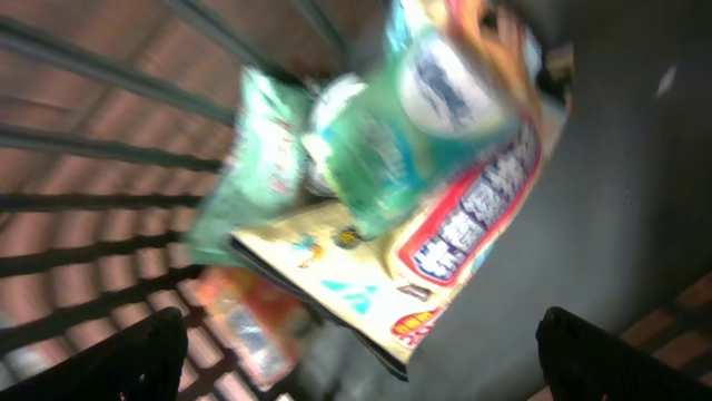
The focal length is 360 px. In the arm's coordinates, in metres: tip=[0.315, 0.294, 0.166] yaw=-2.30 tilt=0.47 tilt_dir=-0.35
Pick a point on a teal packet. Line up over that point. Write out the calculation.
Teal packet: pixel (256, 194)
Where the gripper would land: (397, 247)
Error right in the image ≈ -0.077 m
Error up in the image ≈ 0.035 m
Image right, in the arm's axes = (cos(yaw), sin(yaw)) = (cos(-2.30), sin(-2.30)) = (-0.666, -0.746)
Image up, in the arm's axes = (-sin(yaw), cos(yaw)) = (0.746, -0.666)
Move = error right × image right + error up × image up = -0.077 × (-0.666, -0.746) + 0.035 × (0.746, -0.666) = (0.077, 0.034) m
Goal = tip + move = (0.315, 0.294) + (0.077, 0.034) = (0.392, 0.328) m
Length of the move = √(0.077² + 0.034²) = 0.084 m
Lined up before moving (within 0.02 m)? 0.084 ≥ 0.02, so no
